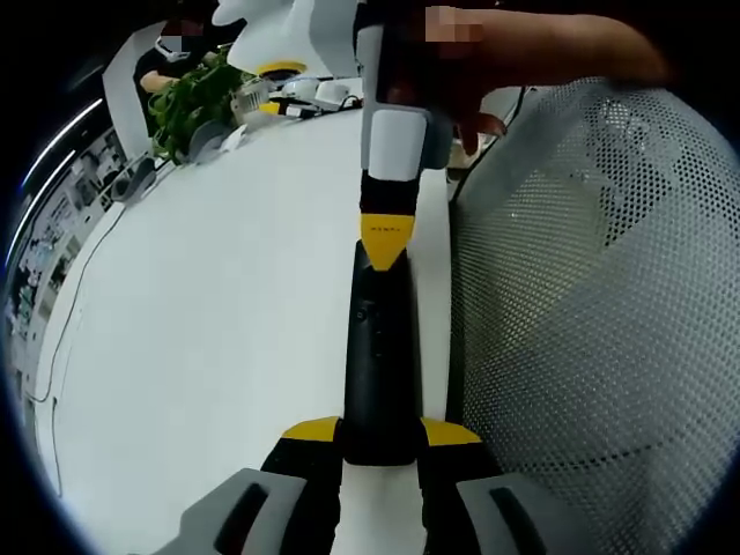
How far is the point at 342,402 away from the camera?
4.97 inches

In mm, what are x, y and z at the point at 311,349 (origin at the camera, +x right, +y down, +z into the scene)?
(-43, 34, 144)

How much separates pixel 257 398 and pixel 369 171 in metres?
0.140

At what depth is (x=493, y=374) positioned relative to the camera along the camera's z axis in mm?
120

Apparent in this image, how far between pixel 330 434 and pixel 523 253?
0.440 feet

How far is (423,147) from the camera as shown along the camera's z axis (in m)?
0.085

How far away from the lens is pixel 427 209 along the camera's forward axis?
21.4 centimetres

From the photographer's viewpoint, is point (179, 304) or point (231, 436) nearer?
point (231, 436)

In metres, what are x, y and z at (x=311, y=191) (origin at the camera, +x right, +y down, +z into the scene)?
(-0.076, -0.112, 0.241)

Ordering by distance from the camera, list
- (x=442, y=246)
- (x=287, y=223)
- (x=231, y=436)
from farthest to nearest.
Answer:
(x=287, y=223) > (x=442, y=246) > (x=231, y=436)

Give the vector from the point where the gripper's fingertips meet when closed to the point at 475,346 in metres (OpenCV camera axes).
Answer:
(0.059, -0.020, 0.012)

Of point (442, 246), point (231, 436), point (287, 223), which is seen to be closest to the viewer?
point (231, 436)

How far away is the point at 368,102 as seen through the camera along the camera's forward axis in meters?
0.073

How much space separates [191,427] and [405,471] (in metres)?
0.144

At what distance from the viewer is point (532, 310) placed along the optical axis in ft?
0.357

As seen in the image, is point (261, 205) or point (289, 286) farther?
point (261, 205)

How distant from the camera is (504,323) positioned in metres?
0.124

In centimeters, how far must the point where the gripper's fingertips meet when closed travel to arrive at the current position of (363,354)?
2.0

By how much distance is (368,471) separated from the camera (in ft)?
0.342

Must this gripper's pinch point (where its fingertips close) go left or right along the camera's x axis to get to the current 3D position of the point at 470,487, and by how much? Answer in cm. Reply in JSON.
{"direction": "right", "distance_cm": 2.9}

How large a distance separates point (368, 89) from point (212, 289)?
19.0cm

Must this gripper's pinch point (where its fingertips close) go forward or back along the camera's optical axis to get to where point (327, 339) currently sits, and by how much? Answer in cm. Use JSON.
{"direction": "forward", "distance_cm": 2.4}

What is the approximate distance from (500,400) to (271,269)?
184 mm

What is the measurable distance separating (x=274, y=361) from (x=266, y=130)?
0.542 metres

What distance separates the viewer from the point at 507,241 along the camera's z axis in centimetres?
13.8

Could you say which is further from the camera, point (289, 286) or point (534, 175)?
point (289, 286)

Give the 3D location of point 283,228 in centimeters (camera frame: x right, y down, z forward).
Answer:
(-9.1, -6.2, 20.9)
